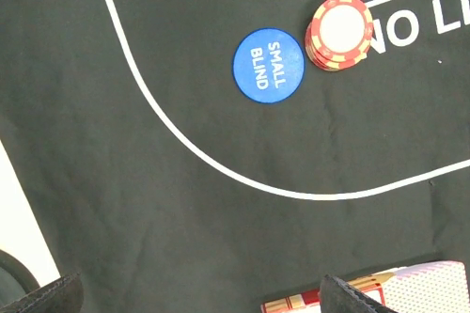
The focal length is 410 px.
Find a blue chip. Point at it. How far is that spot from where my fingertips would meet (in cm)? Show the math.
Where the fingertips would meet: pixel (200, 282), depth ~ 14.8 cm
Blue chip: pixel (267, 59), depth ~ 27.5 cm
Ahead = object depth - fingertip depth = 27.5 - 14.8 = 12.7 cm
Right of the fingertips ~ 3.9 cm
Down from the fingertips ~ -13.1 cm
Straight-line distance = sqrt(ahead**2 + right**2 + down**2) = sqrt(12.7**2 + 3.9**2 + (-13.1)**2) = 18.7 cm
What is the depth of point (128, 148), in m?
0.293
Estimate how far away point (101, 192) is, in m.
0.301
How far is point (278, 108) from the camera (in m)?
0.285
